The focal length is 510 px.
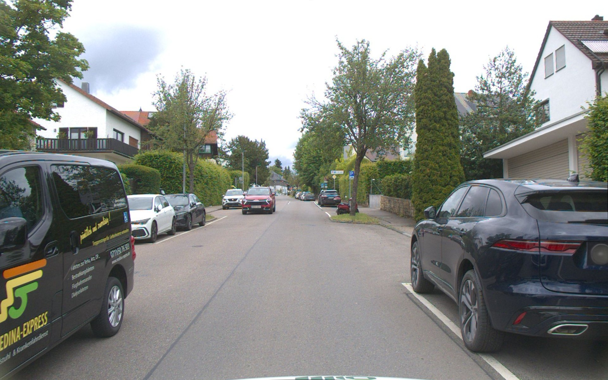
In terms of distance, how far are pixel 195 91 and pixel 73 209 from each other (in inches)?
874

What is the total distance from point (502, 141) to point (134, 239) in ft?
65.3

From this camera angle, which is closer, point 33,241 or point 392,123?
point 33,241

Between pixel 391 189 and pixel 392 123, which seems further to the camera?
pixel 391 189

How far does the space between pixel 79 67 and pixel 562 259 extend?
1757cm

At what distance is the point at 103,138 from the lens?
141ft

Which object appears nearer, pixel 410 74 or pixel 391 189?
pixel 410 74

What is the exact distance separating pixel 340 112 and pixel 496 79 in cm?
779

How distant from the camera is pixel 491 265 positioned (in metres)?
4.63

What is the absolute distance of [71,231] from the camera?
4.04m

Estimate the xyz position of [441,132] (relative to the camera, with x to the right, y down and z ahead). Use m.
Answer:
(5.91, -2.30, 22.87)

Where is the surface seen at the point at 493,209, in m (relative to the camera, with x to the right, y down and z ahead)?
(1.86, 0.22, 5.15)

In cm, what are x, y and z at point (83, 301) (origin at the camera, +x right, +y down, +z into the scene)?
(-203, 98, 461)

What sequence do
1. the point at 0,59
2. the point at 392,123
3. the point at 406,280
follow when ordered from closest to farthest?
the point at 406,280 < the point at 0,59 < the point at 392,123

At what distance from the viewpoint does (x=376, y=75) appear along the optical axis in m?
26.5

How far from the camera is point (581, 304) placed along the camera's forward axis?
13.3 ft

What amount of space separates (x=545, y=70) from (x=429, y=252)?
32.5m

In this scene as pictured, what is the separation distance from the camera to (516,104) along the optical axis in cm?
2315

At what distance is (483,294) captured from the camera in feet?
15.8

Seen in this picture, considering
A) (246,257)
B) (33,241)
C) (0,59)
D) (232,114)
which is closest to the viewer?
(33,241)

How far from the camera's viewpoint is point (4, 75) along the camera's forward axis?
16.5 metres

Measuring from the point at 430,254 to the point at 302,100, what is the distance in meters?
21.6

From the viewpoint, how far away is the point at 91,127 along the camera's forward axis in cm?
4321
